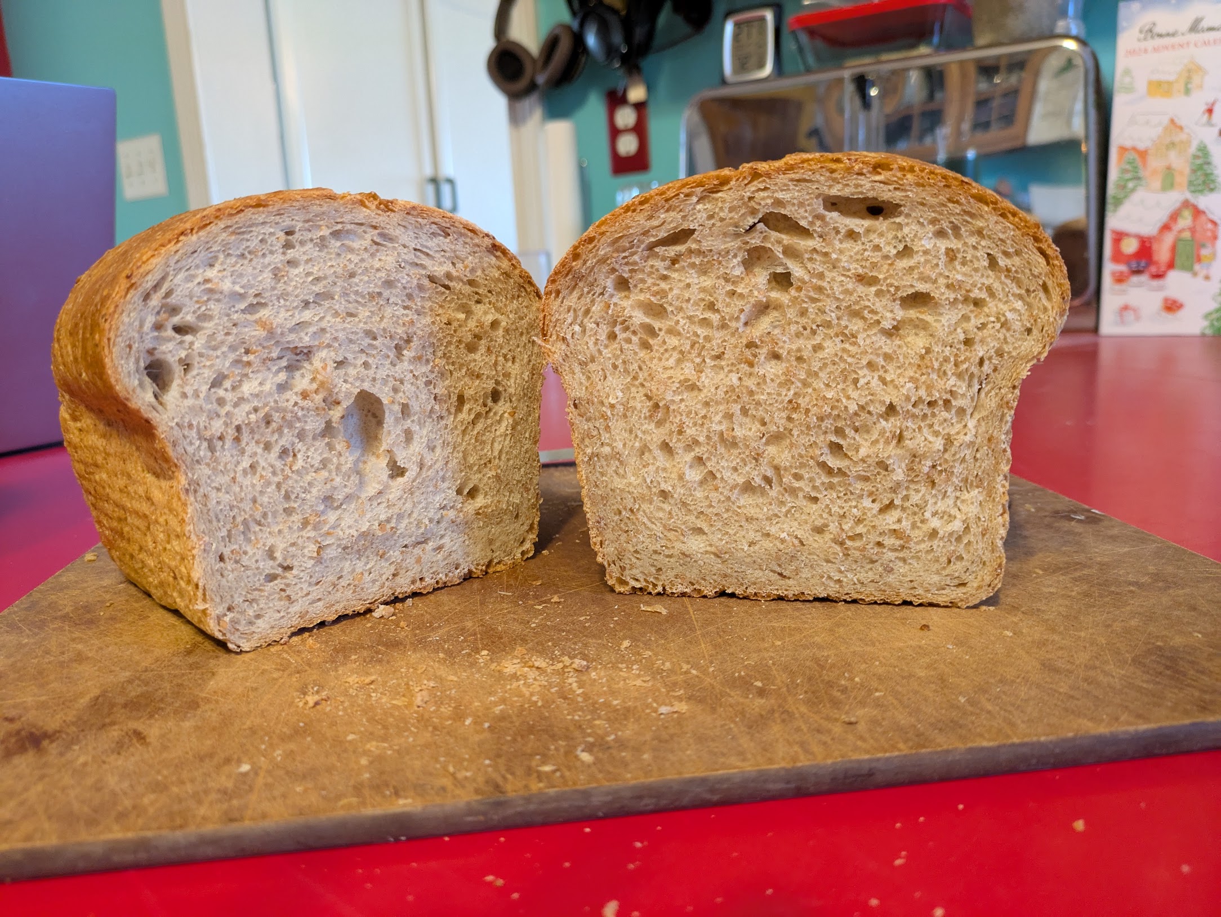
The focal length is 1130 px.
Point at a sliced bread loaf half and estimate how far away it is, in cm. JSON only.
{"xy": [803, 377], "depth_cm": 27.0}
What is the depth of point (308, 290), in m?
0.272
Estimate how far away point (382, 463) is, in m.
0.290
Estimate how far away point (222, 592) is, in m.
0.268
